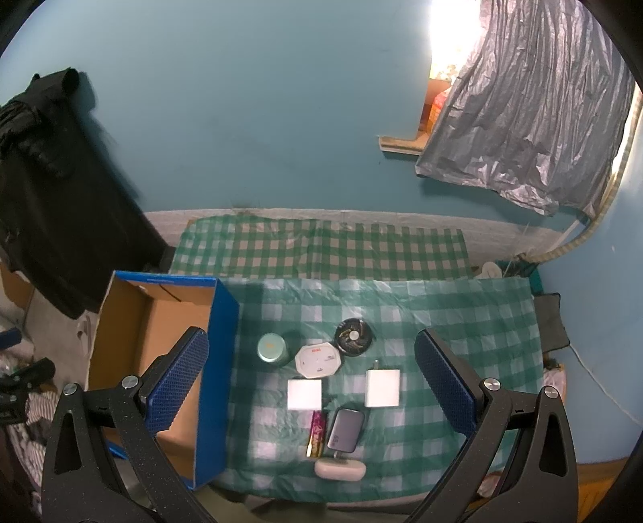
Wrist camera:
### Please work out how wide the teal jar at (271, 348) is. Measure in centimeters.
4.5

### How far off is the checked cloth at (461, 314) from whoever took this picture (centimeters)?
39.1

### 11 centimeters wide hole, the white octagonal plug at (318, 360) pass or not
Yep

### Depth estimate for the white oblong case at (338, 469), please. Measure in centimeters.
25.2

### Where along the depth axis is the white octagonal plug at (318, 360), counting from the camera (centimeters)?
35.5

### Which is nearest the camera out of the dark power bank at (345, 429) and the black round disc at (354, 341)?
dark power bank

